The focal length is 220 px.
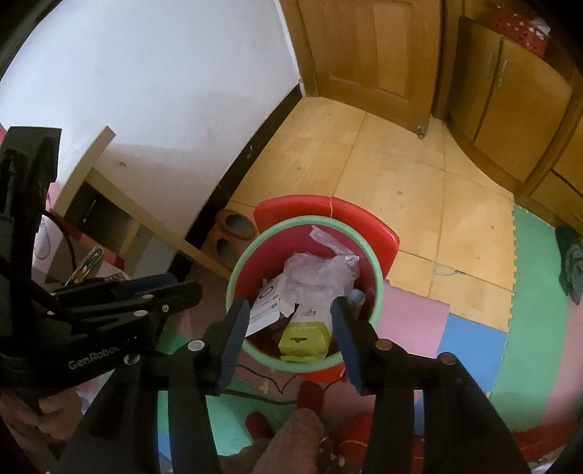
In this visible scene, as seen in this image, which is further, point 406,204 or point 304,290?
point 406,204

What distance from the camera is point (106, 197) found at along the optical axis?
0.265 m

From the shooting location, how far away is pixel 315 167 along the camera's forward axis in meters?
1.056

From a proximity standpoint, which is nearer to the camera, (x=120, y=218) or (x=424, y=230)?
(x=120, y=218)

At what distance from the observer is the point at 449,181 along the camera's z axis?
0.853 meters

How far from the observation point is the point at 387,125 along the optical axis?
1.079 metres

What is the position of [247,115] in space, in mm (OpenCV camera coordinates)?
(-229, -664, 1004)

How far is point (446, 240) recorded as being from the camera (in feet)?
2.494

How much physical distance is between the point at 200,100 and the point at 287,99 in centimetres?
71.2

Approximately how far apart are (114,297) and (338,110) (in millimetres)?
1471

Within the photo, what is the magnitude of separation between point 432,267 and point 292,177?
0.753 m

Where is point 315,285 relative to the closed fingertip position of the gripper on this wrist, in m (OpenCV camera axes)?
(0.038, 0.029, 0.233)

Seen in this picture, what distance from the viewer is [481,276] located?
2.166ft

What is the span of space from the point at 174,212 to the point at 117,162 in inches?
13.35

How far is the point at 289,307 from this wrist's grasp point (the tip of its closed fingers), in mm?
196

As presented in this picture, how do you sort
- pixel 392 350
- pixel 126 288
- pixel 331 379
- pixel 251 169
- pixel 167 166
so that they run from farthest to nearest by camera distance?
pixel 251 169 → pixel 167 166 → pixel 331 379 → pixel 126 288 → pixel 392 350

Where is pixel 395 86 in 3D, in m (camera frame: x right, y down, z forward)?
(0.539, -0.821, 0.858)

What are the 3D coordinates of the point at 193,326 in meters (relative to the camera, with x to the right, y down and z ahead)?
(-0.430, 0.357, 0.866)

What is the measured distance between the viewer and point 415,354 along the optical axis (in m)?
0.626

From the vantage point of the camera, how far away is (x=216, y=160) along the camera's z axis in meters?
0.946

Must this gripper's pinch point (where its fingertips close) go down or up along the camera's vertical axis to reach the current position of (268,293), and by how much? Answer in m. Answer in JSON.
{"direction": "down", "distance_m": 0.044}

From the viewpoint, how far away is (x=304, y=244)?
0.425 meters

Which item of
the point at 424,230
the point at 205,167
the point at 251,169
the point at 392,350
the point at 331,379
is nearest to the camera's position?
the point at 392,350

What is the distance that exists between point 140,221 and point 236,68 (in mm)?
904

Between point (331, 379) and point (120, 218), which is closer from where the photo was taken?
point (120, 218)

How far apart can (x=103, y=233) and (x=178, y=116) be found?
22.17 inches

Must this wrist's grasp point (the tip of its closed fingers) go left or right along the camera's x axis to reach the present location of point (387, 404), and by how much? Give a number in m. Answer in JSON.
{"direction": "right", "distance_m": 0.029}
